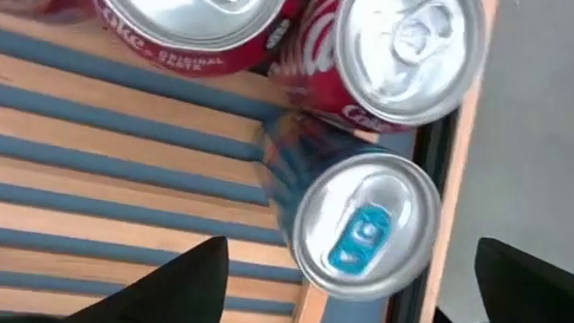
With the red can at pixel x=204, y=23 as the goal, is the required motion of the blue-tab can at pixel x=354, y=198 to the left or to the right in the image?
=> left
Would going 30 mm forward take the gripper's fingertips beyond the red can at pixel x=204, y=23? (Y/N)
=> Y
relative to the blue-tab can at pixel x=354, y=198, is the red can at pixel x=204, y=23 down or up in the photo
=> up
